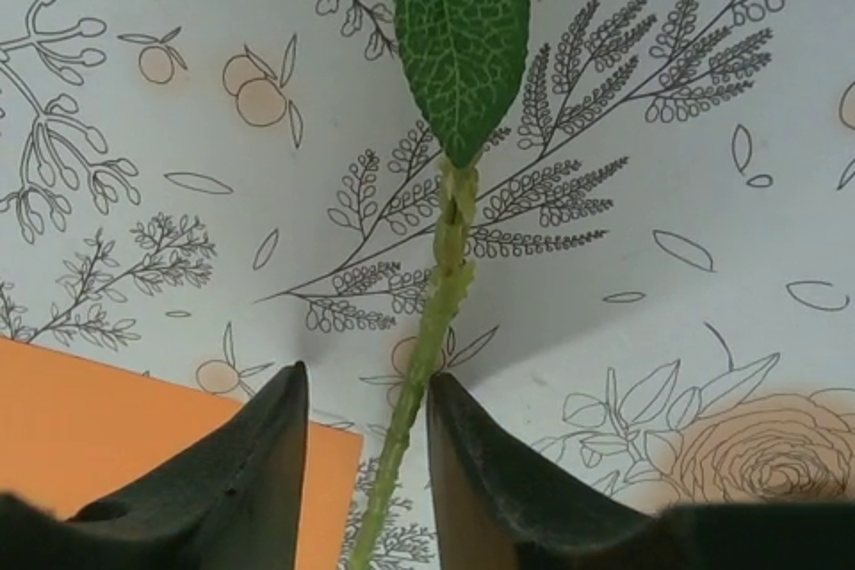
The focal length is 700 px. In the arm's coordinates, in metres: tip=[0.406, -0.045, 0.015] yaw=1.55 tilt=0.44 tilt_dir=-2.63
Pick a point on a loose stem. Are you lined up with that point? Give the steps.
Loose stem: pixel (428, 317)
Where the gripper would land: (370, 377)
Gap right in the picture ≈ 0.012 m
Gap up in the picture ≈ 0.016 m
Picture right, in the arm's axes = (cos(yaw), sin(yaw)) = (cos(1.55), sin(1.55)) = (0.021, 1.000)
Picture up, in the arm's axes = (-sin(yaw), cos(yaw)) = (-1.000, 0.021)
Move = gap right * picture right + gap up * picture up = 0.012 * (0.021, 1.000) + 0.016 * (-1.000, 0.021) = (-0.016, 0.012) m
Target = tip + move = (0.406, -0.045) + (-0.016, 0.012) = (0.390, -0.033) m
Distance to move = sqrt((-0.016)^2 + 0.012^2) = 0.02000 m
Lined up (within 0.02 m)? 0.02000 >= 0.02, so no
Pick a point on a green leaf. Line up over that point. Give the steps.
Green leaf: pixel (460, 15)
Where the gripper would land: (370, 377)
Gap right in the picture ≈ 0.017 m
Gap up in the picture ≈ 0.076 m
Picture right, in the arm's axes = (cos(yaw), sin(yaw)) = (cos(1.55), sin(1.55)) = (0.021, 1.000)
Picture up, in the arm's axes = (-sin(yaw), cos(yaw)) = (-1.000, 0.021)
Move = gap right * picture right + gap up * picture up = 0.017 * (0.021, 1.000) + 0.076 * (-1.000, 0.021) = (-0.076, 0.019) m
Target = tip + move = (0.406, -0.045) + (-0.076, 0.019) = (0.330, -0.026) m
Distance to move = sqrt((-0.076)^2 + 0.019^2) = 0.078 m
Lined up already (within 0.02 m)? 0.078 >= 0.02, so no
